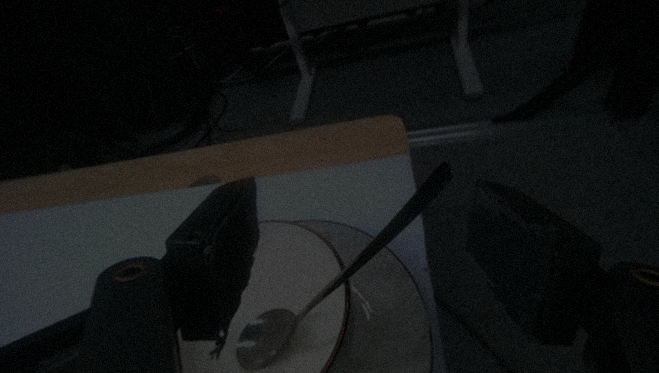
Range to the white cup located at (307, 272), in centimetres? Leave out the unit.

22

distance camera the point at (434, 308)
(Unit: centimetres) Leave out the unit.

24

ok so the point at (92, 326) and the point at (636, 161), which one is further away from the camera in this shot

point at (636, 161)

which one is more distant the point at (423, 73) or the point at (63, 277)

point at (423, 73)

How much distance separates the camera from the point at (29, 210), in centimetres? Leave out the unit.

45

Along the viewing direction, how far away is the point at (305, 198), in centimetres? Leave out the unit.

34

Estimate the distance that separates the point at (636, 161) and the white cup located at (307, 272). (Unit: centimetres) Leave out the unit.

121

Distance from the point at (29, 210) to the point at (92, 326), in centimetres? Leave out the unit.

54

